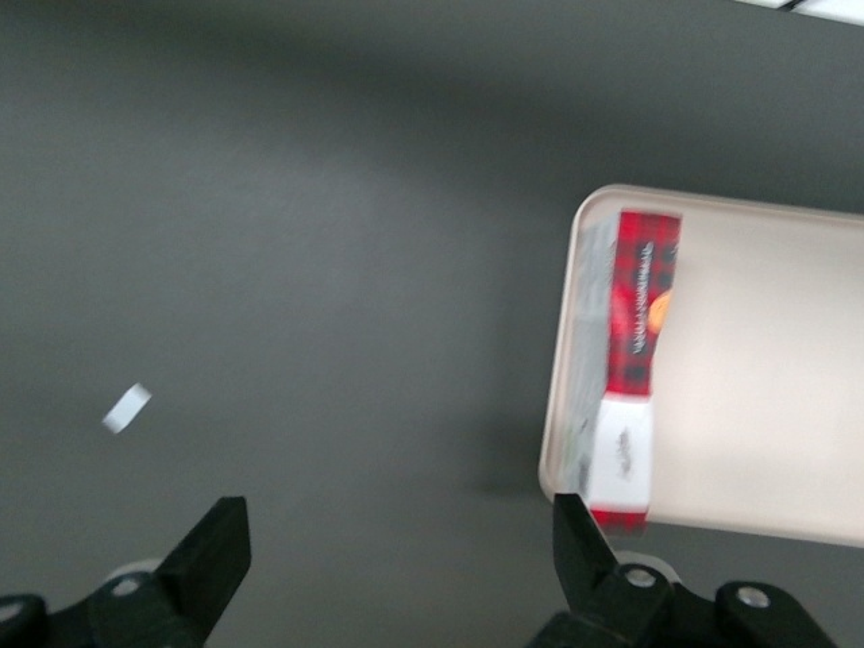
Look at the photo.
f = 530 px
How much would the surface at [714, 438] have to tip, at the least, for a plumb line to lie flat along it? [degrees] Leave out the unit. 90
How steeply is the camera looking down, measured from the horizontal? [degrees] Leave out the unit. 88
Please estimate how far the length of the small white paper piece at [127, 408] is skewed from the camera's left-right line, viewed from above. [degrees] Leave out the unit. 48
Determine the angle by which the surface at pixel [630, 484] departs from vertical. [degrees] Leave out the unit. 87
